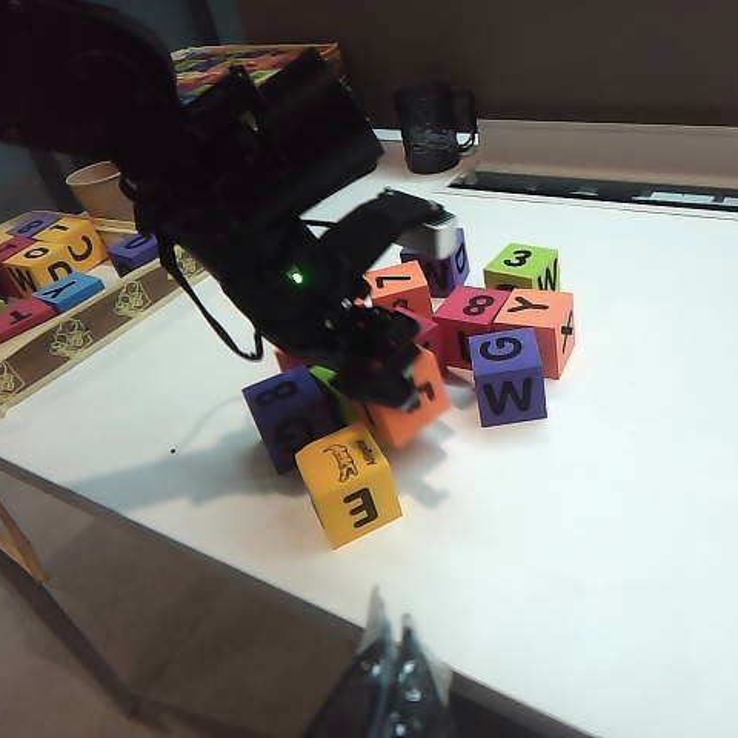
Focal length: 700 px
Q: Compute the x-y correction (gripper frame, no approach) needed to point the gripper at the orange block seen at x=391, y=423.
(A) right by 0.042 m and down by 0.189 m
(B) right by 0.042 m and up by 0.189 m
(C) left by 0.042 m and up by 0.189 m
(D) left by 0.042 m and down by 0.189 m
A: (D)
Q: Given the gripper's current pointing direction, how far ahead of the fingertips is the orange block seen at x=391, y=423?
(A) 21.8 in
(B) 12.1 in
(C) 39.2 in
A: (B)
